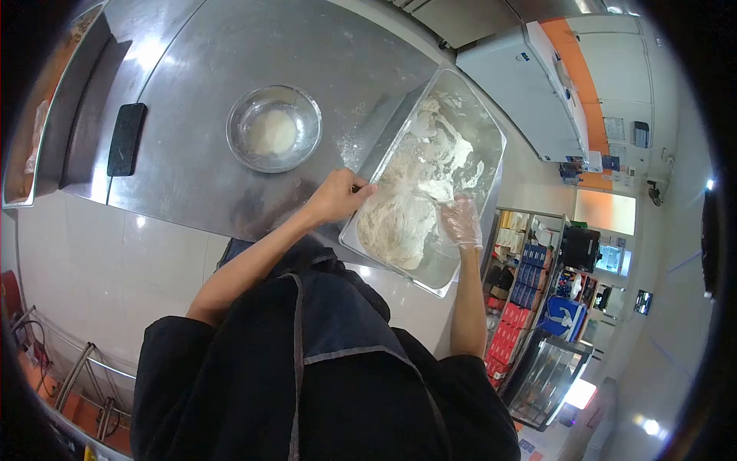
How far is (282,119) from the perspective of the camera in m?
0.436

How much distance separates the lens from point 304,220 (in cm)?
34.1

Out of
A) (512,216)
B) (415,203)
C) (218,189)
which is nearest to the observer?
(218,189)

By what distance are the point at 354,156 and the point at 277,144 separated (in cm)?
18.4

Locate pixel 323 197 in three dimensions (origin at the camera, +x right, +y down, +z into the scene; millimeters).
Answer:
(-55, -66, 349)

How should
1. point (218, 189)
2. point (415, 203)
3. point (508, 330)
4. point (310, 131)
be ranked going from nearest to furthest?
point (218, 189), point (310, 131), point (415, 203), point (508, 330)

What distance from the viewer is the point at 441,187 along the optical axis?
17.01 inches

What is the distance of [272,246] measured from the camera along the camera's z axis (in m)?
0.330

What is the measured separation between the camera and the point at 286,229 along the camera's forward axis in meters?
0.337

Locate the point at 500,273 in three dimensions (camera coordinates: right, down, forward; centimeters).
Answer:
(146.2, 34.3, 212.1)

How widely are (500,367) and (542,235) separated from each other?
129.1cm

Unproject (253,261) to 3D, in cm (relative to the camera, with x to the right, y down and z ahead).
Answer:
(-15.4, 3.0, 31.6)

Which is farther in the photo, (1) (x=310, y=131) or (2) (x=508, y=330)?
(2) (x=508, y=330)

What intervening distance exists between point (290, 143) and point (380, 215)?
27.1cm

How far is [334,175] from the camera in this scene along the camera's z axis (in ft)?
1.206

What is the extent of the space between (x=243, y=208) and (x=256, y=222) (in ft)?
0.143

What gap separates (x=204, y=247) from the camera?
102.8 centimetres

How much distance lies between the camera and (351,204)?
35.9cm

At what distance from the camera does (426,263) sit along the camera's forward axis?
63.0 cm

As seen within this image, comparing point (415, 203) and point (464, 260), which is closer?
point (464, 260)

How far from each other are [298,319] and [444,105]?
684mm

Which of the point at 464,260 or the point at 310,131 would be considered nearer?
the point at 464,260

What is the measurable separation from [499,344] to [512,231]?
1.053 meters
